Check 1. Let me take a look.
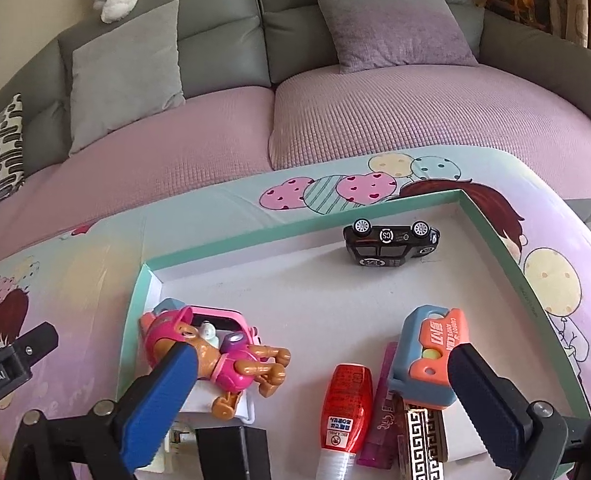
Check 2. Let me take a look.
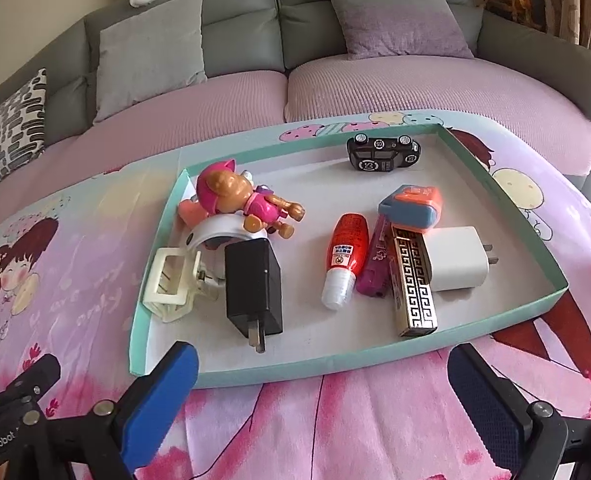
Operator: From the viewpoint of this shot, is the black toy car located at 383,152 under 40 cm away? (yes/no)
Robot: Yes.
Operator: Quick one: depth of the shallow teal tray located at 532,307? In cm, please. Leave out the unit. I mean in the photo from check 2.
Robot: 13.8
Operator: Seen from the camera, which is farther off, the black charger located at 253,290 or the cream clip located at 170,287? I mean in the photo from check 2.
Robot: cream clip
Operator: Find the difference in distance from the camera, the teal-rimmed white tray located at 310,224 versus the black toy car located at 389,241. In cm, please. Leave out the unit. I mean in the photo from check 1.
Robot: 3.3
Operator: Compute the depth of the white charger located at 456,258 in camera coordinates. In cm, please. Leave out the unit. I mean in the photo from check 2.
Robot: 17.1
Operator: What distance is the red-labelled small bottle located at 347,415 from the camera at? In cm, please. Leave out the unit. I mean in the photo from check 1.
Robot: 14.0
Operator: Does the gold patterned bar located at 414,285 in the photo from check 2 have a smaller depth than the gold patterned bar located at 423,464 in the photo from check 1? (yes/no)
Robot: No.
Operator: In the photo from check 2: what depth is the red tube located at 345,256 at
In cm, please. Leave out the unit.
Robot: 19.7
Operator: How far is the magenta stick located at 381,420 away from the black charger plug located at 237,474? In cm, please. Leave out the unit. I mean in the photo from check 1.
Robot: 8.4
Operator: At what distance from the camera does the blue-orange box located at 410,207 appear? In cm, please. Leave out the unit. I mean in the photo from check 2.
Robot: 18.2
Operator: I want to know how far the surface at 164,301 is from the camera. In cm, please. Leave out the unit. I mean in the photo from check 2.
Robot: 19.4
